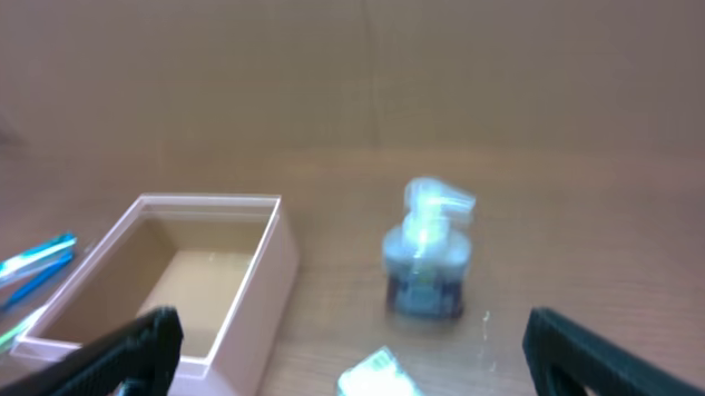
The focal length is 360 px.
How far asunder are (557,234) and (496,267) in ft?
0.314

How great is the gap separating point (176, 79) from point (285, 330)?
0.485 m

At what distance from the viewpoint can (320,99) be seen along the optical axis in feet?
1.962

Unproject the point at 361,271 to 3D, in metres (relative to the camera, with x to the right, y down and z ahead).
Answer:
(0.011, 0.089, 0.438)

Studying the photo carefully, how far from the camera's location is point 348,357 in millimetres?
362

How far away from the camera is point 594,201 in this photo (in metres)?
0.475

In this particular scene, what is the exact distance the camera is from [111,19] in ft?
1.868

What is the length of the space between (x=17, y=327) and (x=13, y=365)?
2.18 inches

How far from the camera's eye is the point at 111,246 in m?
0.391

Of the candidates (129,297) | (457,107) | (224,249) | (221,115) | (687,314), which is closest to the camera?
(687,314)

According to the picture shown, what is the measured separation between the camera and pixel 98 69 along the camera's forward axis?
645 mm

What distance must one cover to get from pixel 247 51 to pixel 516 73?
0.403 metres

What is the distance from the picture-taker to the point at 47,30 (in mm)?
610

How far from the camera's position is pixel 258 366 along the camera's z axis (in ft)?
1.167

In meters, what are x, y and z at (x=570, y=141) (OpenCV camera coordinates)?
(0.341, -0.088, 0.566)

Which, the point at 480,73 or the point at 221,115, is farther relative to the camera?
the point at 221,115

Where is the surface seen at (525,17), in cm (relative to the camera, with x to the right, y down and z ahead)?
(22.1, -23.2, 46.1)

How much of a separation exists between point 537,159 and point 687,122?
0.203m

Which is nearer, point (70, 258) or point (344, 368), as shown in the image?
point (344, 368)

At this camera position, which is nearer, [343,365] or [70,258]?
[343,365]

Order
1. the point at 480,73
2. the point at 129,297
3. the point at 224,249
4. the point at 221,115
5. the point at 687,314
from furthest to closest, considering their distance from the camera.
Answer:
the point at 221,115, the point at 480,73, the point at 224,249, the point at 129,297, the point at 687,314

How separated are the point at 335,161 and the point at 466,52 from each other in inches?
10.15

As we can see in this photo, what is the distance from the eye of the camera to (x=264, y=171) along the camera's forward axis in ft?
2.021
